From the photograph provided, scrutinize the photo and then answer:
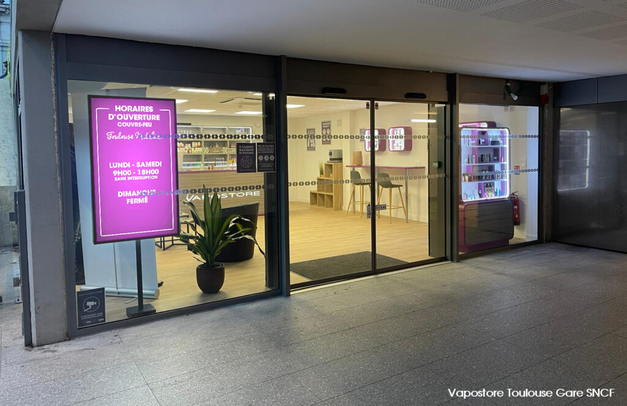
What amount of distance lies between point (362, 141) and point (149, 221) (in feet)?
7.67

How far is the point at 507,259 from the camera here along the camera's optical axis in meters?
6.06

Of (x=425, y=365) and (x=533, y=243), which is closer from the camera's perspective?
(x=425, y=365)

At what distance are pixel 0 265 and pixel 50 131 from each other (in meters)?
2.02

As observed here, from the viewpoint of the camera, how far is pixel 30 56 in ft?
11.2

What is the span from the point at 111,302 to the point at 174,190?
1030mm

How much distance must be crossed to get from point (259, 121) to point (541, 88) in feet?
14.3

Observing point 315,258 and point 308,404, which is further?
point 315,258

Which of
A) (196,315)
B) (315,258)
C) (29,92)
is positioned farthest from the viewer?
(315,258)

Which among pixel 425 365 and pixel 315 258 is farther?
pixel 315 258

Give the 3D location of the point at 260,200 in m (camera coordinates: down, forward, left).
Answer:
(-0.03, 4.56, 0.49)

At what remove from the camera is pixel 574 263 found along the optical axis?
577 centimetres

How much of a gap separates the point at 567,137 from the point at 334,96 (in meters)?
3.82

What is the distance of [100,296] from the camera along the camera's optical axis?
12.5ft

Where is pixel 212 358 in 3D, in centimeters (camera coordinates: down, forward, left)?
(104, 325, 67)

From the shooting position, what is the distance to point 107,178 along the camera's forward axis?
3.80 m

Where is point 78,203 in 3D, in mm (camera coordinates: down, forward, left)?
(2, 3738, 1792)

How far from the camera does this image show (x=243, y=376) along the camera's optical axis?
2980 mm

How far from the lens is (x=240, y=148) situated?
4375mm

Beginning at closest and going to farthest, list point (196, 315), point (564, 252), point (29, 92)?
point (29, 92) → point (196, 315) → point (564, 252)

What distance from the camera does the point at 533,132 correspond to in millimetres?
6875

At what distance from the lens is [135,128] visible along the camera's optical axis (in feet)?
12.7

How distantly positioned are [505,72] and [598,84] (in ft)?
4.89
